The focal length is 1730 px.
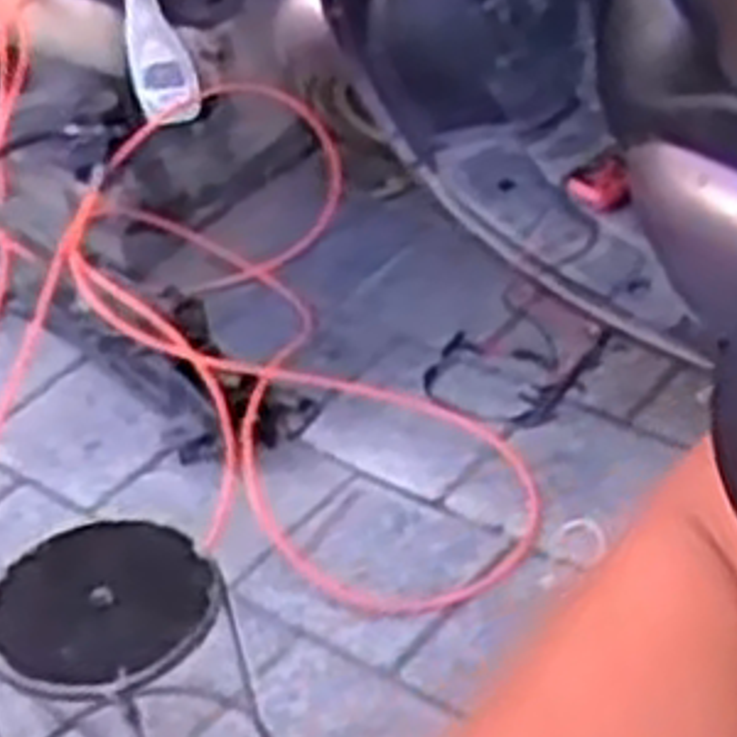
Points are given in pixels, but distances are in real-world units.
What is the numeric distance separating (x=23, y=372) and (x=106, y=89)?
47.9 cm

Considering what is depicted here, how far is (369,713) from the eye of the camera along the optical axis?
1906 millimetres

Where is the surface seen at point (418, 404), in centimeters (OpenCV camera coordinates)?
(6.5, 4.6, 225.6)

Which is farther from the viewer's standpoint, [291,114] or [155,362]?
[291,114]

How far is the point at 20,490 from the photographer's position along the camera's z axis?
2267 millimetres

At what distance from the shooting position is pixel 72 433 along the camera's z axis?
7.605 ft

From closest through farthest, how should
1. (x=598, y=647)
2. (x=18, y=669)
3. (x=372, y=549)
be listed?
(x=598, y=647)
(x=18, y=669)
(x=372, y=549)

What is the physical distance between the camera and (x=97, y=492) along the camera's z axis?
2262 mm

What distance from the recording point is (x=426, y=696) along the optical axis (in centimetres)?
191.1

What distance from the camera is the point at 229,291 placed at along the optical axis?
2.444m

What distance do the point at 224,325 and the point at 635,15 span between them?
0.858 m

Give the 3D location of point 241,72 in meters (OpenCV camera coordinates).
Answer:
(-0.193, -0.452, 2.617)

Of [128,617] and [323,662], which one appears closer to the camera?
[128,617]

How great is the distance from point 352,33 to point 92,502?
69.5 cm

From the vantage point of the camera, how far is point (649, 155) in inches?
69.10

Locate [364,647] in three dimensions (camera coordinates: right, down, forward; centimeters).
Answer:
(-0.4, 31.4, 197.5)

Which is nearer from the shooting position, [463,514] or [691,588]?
[691,588]

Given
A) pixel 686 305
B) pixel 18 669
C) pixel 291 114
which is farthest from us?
pixel 291 114

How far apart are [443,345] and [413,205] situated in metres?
0.333

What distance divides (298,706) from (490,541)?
1.011ft

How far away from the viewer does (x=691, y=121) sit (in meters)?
1.601

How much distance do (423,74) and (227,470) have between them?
1.877 feet

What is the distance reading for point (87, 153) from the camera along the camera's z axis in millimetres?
2494
